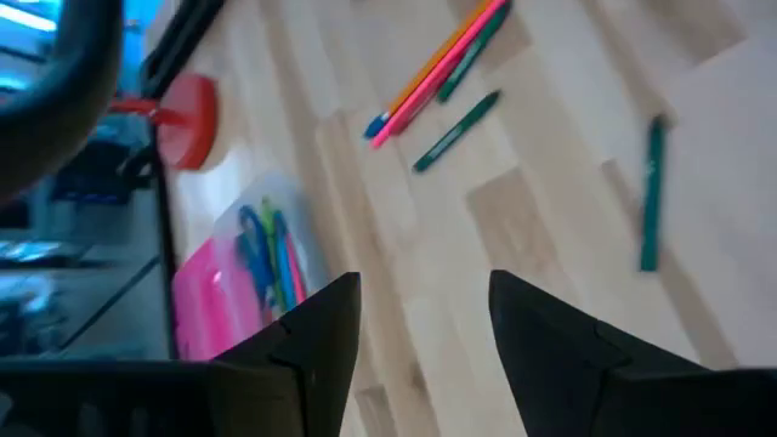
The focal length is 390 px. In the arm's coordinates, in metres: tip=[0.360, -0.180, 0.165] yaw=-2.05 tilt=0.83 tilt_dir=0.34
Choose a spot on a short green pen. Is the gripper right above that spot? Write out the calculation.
Short green pen: at (455, 131)
Spot straight below the gripper: (580, 290)
Gap right in the image ≈ -0.076 m
Gap up in the image ≈ 0.120 m
Image right, in the arm's axes = (cos(yaw), sin(yaw)) = (cos(-2.05), sin(-2.05)) = (-0.461, -0.887)
Image up, in the arm's axes = (-sin(yaw), cos(yaw)) = (0.887, -0.461)
Move = gap right × image right + gap up × image up = -0.076 × (-0.461, -0.887) + 0.120 × (0.887, -0.461) = (0.141, 0.012) m
Goal = tip + move = (0.360, -0.180) + (0.141, 0.012) = (0.501, -0.168) m
Length of the move = √(0.141² + 0.012²) = 0.142 m
Lined up (within 0.02 m)? 0.142 ≥ 0.02, so no
